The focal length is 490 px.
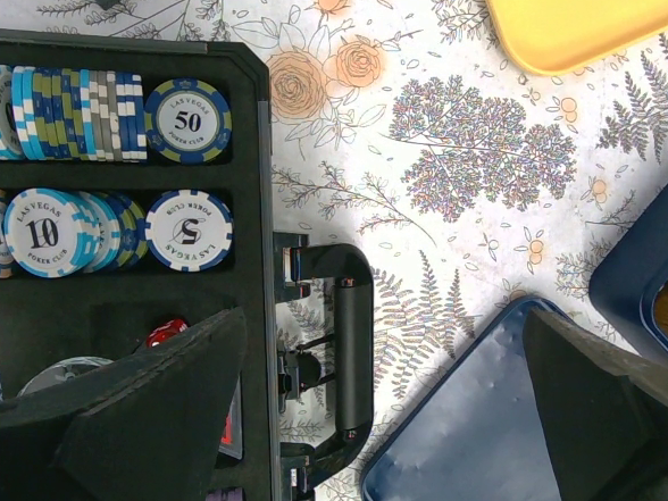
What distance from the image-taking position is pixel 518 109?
1.002 feet

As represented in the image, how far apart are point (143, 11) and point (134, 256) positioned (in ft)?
0.44

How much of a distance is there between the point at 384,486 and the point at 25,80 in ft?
0.99

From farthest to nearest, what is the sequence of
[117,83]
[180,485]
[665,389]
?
[117,83]
[180,485]
[665,389]

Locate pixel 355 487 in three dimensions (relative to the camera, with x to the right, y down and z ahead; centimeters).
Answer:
(1.5, 16.0, 32.6)

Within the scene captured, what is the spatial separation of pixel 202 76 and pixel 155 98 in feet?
0.08

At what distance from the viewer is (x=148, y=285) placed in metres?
0.24

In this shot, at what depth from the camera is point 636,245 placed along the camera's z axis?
30.2 cm

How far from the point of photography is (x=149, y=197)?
24.9cm

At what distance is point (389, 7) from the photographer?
291 mm

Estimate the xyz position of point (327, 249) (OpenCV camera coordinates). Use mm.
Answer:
(-3, -1, 271)

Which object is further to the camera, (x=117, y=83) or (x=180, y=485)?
(x=117, y=83)

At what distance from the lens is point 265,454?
0.860ft

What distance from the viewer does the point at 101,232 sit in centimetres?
24.4

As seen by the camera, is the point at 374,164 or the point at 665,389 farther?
the point at 374,164

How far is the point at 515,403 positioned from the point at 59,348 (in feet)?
0.91

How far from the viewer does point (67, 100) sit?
21.8 centimetres

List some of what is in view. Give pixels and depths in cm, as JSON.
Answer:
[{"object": "poker case handle", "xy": [355, 348], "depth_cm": 29.0}]
